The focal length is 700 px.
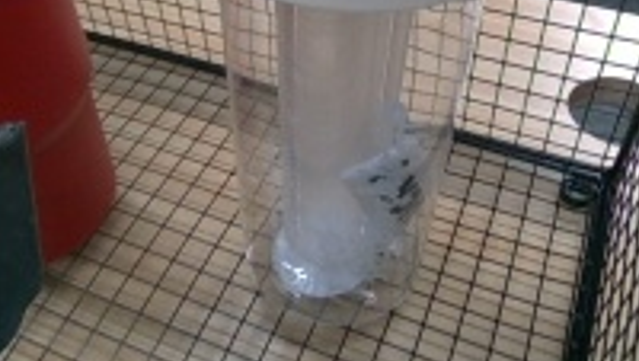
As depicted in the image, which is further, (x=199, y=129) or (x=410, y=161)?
(x=199, y=129)

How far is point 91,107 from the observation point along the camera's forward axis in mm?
258

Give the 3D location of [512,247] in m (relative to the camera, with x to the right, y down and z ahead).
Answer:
(0.080, 0.027, 0.293)

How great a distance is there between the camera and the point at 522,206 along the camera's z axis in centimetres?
30.6

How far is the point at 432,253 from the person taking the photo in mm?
294

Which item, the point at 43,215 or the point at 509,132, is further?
the point at 509,132

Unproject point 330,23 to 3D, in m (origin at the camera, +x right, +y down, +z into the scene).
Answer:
(0.003, -0.036, 0.157)

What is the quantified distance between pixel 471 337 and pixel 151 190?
0.501 feet

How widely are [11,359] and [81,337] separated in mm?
26

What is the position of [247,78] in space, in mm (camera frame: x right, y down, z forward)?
(-19, -28, 185)

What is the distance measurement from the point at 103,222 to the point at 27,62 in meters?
0.099

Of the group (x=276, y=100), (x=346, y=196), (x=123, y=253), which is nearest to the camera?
(x=276, y=100)

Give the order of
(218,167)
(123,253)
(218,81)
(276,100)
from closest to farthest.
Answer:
(276,100)
(123,253)
(218,167)
(218,81)

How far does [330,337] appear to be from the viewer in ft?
0.889

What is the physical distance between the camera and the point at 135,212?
312mm

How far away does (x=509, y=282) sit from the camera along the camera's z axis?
0.930 feet

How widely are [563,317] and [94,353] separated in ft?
0.587

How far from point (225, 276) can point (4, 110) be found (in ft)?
0.376

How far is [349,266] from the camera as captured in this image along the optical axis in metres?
0.231

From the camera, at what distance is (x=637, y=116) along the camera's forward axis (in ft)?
0.927

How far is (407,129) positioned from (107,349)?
15.5cm

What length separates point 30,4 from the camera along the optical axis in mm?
199

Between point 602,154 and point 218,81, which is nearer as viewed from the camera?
point 602,154
